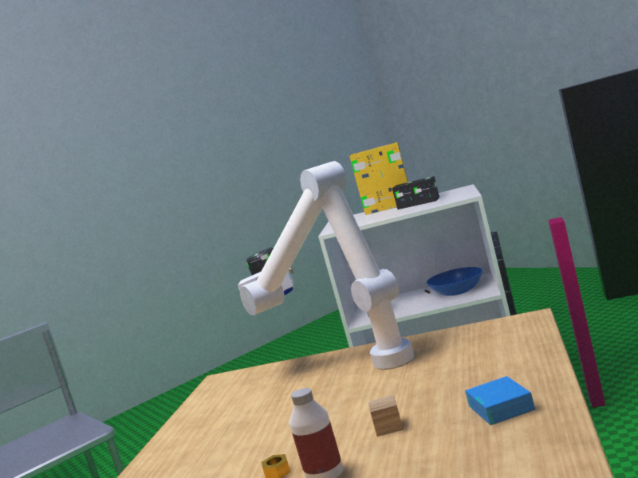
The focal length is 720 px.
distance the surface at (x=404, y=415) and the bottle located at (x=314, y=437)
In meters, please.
0.21
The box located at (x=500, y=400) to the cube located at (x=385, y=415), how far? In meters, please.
0.18
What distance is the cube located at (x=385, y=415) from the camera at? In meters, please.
1.12
